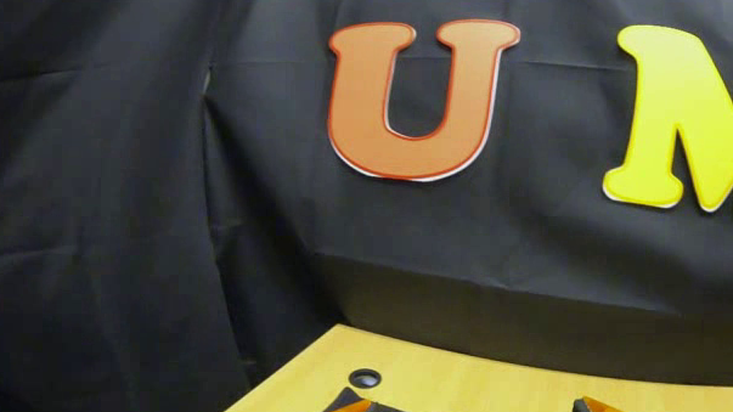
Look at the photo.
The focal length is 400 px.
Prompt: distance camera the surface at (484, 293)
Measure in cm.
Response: 55 centimetres

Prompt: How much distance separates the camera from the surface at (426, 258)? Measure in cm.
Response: 59 centimetres

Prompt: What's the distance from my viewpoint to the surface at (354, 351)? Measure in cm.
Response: 65 centimetres

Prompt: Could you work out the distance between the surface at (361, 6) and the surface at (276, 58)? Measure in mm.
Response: 187 millimetres

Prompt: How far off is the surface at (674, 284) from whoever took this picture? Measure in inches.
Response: 16 inches

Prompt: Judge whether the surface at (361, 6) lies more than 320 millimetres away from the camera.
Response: Yes

